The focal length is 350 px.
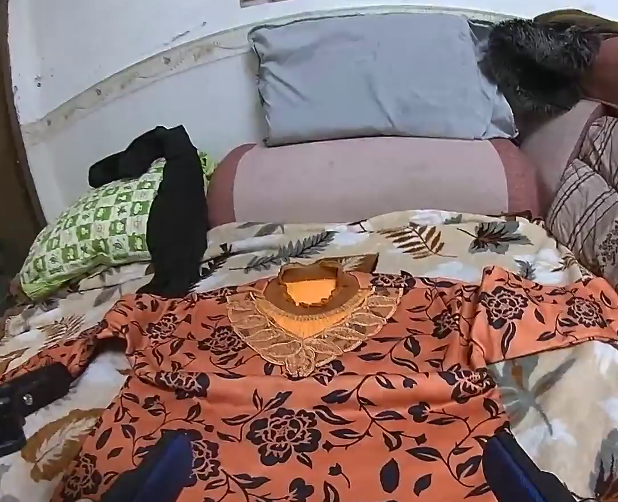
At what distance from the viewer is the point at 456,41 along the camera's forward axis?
74.6cm

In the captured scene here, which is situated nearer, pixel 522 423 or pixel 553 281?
pixel 522 423

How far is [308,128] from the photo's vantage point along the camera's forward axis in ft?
2.79

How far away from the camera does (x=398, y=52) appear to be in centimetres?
77.6

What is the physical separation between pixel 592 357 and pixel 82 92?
1564 mm

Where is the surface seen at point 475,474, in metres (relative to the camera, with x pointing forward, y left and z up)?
(0.232, -0.146, -0.189)

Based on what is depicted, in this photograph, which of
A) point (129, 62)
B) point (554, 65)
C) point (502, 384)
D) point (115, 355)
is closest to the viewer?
point (502, 384)

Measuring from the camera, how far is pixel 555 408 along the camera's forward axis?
27.2 cm

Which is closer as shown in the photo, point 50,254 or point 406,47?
point 50,254

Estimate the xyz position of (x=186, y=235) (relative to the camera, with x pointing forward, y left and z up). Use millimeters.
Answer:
(712, 258, 40)

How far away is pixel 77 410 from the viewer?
0.36 meters

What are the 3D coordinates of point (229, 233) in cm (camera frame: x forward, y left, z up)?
(77.2, 17.8, 4.2)

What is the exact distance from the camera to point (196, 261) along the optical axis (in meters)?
0.69

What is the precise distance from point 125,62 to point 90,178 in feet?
1.67

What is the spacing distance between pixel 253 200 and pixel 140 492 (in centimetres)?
76.0

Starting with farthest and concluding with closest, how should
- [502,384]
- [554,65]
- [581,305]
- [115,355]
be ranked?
[554,65] → [115,355] → [581,305] → [502,384]

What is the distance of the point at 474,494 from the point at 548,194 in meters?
0.73

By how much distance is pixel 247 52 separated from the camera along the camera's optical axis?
0.92 meters

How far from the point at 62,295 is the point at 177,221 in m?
0.36

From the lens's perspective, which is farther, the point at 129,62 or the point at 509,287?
the point at 129,62

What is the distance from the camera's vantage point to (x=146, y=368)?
0.41 metres

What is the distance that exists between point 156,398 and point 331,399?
0.23 meters

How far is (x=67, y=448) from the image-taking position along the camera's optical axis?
30.5 centimetres
